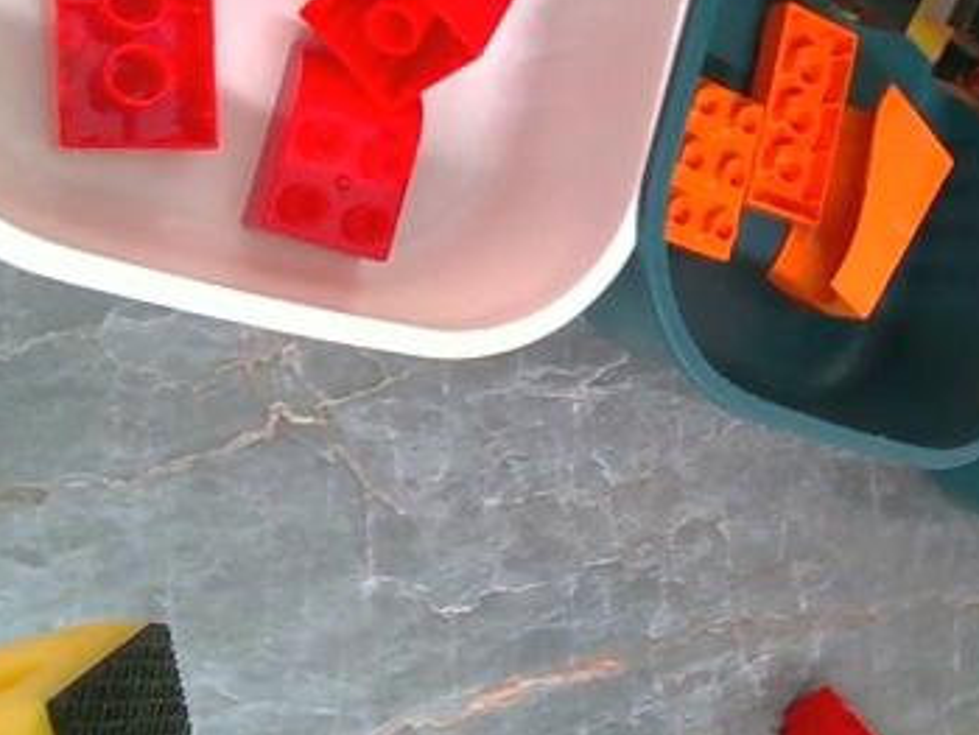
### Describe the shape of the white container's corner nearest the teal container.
Smoothly rounded

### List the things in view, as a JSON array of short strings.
["white container", "red toy bricks", "dark teal container", "orange toy bricks", "grey veined surface", "yellow and black gripper parts"]

### How far do the arm's fingertips sit from the white tub @ [588, 15]? I need it in cm. Roughly is fine.
Around 21 cm.

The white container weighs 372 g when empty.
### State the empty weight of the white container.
372 g

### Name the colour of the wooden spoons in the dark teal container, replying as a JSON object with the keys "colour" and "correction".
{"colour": null, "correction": "The dark teal container holds orange toy bricks, not wooden spoons."}

